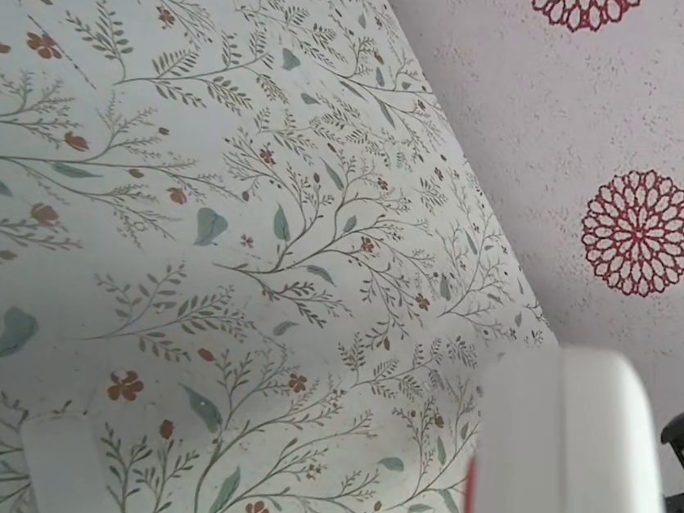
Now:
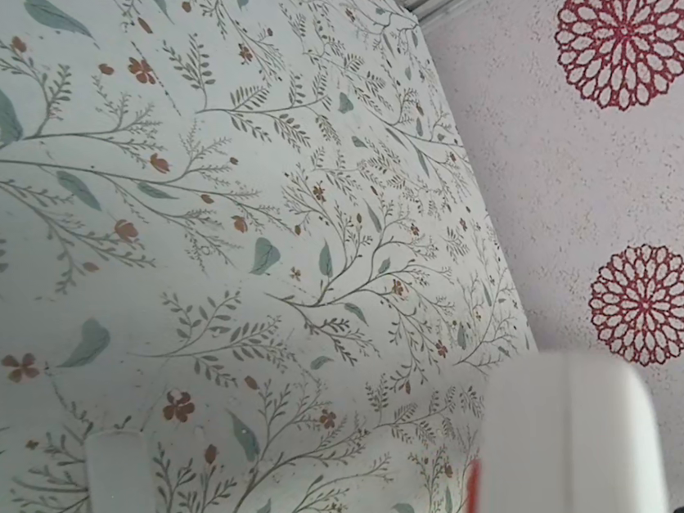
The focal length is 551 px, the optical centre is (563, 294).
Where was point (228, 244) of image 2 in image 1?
[165, 217]
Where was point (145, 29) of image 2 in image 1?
[42, 1]
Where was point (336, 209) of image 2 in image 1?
[289, 171]
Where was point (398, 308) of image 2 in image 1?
[370, 265]
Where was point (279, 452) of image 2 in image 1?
[244, 420]
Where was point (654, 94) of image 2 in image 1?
[625, 8]
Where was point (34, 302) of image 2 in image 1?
out of view
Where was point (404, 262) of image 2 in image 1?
[373, 218]
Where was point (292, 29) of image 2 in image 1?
out of view
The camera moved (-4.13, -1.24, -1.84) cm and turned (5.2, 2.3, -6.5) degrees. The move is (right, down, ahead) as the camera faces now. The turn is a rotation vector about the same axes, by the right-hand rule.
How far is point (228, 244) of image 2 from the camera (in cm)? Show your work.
Match in image 1: (165, 217)
Lens distortion: small
With the camera's turn undone = (165, 217) rotated by (-5.2, -2.3, 6.5) degrees = (144, 219)
Shift in x = 144 − 228 = -84 px
Pixels from centre = 144 − 563 = -419 px
Depth = (focal length × move right − pixels from centre × move ahead) / shift = (551 × (-4.13) − (-419) × (-1.84)) / (-84) = (-2275.63 − 770.96) / (-84) = -3046.59 / (-84) = 36.3 cm
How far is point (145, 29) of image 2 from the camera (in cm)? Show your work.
Match in image 1: (42, 1)
Lens distortion: small, but non-square pixels can throw off triangulation
Estimated depth ≈ 35.8 cm
